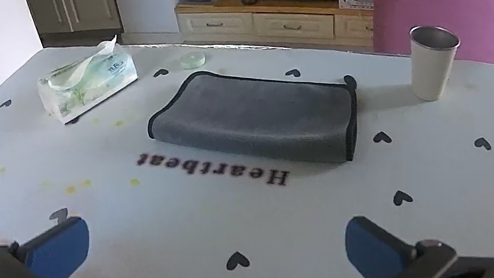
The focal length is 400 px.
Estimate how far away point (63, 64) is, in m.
0.89
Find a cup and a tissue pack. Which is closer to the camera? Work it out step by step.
Cup: pixel (426, 41), depth ≈ 57.7 cm
Tissue pack: pixel (77, 87), depth ≈ 66.9 cm
Compare the depths: 57.7 < 66.9
Closer to the camera: cup
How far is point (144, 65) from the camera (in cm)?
81.0
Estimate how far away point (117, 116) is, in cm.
67.7
